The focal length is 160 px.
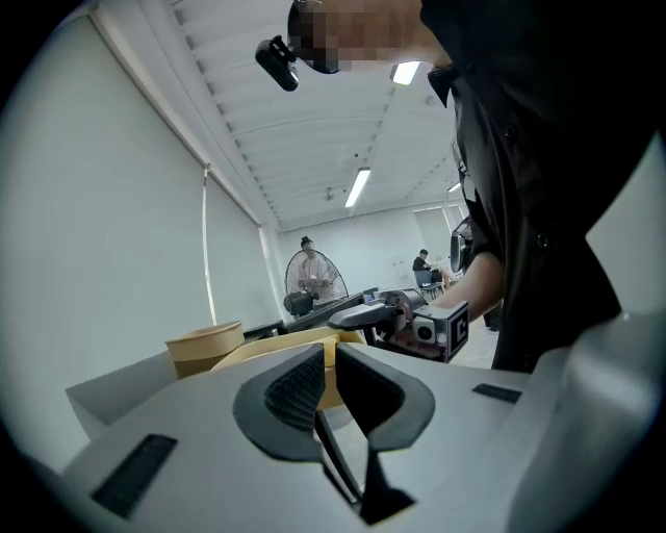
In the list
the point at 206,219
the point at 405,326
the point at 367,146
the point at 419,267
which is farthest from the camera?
the point at 419,267

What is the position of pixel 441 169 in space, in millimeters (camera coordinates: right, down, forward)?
(2560, -2241, 2781)

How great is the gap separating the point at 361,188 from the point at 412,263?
103.25 inches

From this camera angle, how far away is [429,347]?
165mm

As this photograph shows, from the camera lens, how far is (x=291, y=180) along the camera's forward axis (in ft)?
7.803

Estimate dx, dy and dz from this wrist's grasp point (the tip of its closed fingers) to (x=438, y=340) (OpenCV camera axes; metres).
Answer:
(0.123, 0.035, 0.046)

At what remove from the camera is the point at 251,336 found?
34.6 cm

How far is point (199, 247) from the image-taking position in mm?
1042

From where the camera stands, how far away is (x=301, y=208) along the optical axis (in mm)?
3396

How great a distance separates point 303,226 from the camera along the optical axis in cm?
386.2

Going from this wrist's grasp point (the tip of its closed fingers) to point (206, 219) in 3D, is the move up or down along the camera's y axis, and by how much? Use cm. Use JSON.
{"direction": "up", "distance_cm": 49.3}

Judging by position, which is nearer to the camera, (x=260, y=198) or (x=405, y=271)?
(x=260, y=198)

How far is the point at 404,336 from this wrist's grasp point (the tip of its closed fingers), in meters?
0.140

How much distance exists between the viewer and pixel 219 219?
4.674ft

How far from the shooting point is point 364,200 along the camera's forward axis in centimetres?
375.8

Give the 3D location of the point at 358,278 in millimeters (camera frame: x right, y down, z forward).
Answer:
(727, 285, 3877)

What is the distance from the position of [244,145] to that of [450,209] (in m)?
5.839

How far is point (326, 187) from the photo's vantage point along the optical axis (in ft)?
9.350

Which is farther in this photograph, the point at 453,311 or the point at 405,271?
the point at 405,271

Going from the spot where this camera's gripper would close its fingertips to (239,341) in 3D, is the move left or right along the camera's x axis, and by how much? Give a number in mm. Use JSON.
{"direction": "left", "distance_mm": 195}

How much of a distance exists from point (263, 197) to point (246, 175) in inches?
29.82

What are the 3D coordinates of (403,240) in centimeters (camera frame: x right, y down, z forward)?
(205.4, -73.1, 409.9)

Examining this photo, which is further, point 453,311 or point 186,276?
point 186,276

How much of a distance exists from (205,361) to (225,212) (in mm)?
1871

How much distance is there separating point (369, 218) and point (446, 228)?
267.8cm

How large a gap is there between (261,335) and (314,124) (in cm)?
213.2

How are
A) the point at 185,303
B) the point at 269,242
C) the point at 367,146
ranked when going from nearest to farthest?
the point at 185,303 → the point at 367,146 → the point at 269,242
